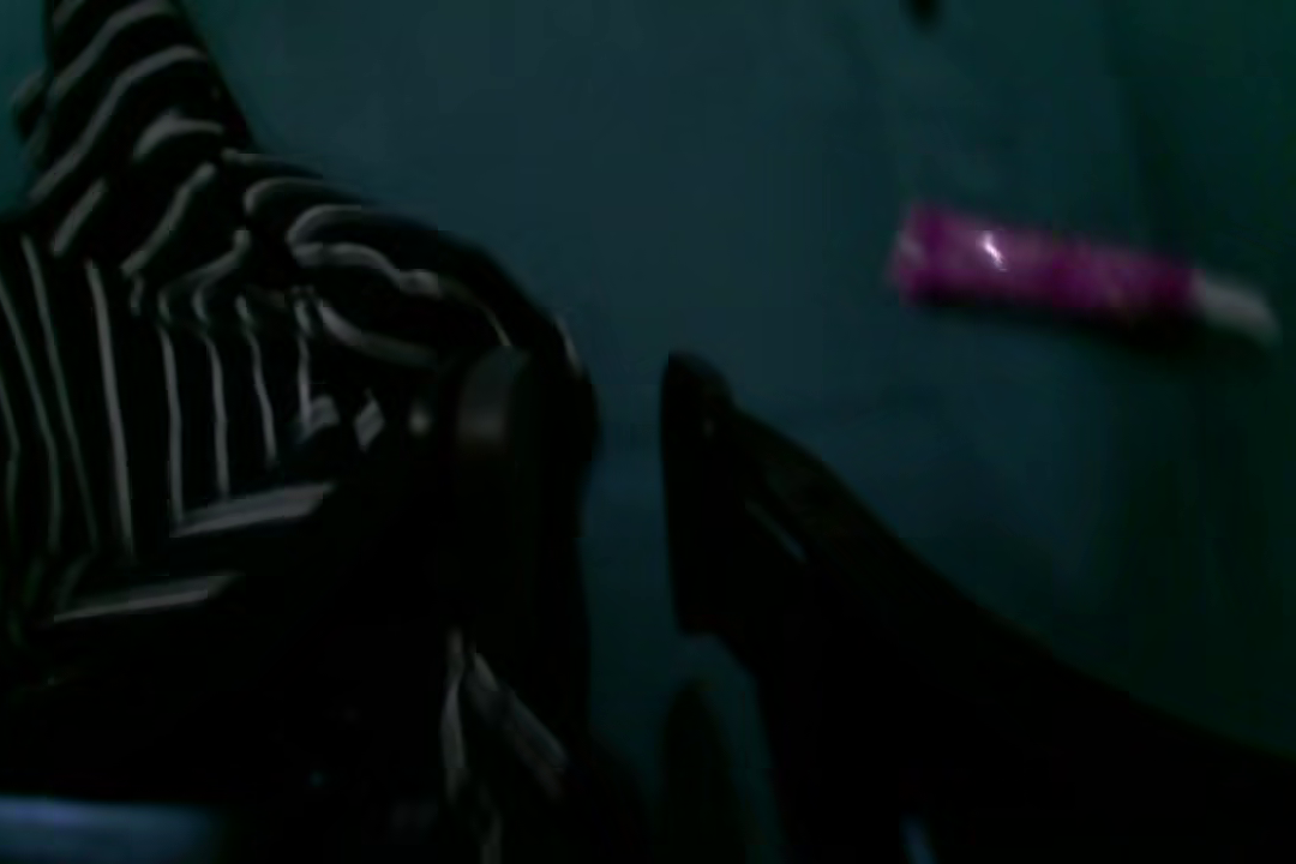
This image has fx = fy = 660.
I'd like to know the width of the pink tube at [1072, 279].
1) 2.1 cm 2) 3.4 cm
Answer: 1) 2.1 cm
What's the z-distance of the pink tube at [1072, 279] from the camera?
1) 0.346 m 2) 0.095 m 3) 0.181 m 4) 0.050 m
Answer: 3) 0.181 m
